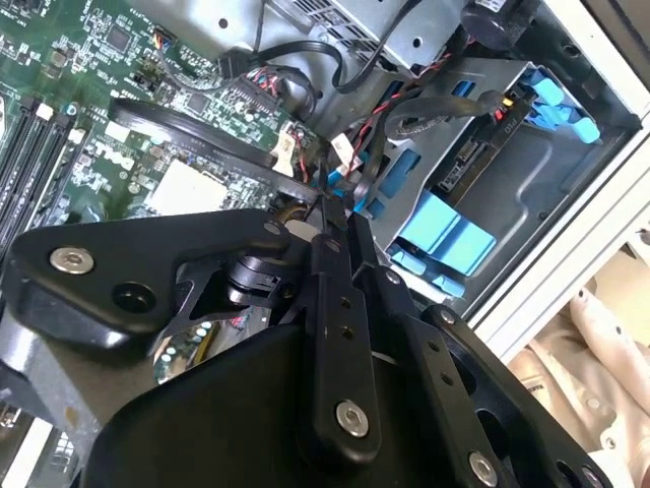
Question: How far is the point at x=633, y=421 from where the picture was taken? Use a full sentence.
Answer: Along the camera's viewing axis, the point at x=633, y=421 is 57.9 centimetres out.

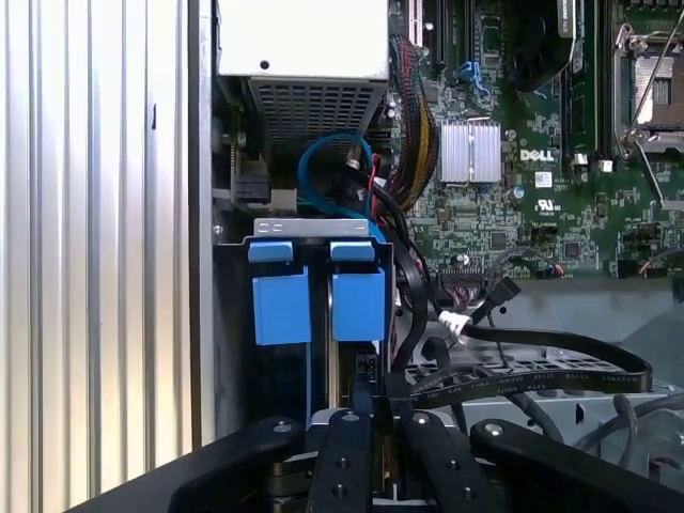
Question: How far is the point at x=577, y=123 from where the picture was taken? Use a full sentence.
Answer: Along the camera's viewing axis, the point at x=577, y=123 is 29.6 centimetres out.

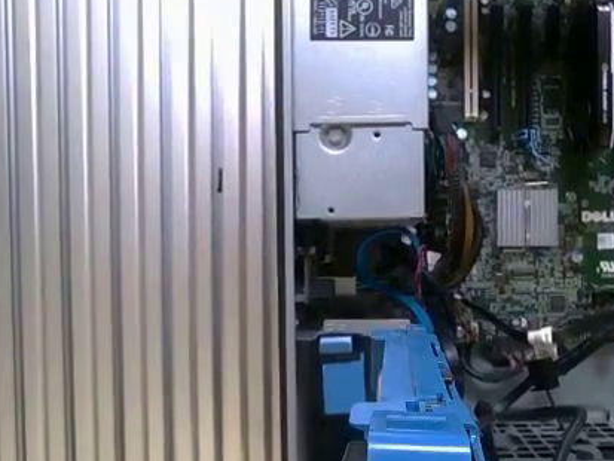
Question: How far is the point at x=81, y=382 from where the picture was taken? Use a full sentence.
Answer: Along the camera's viewing axis, the point at x=81, y=382 is 46.4 centimetres out.

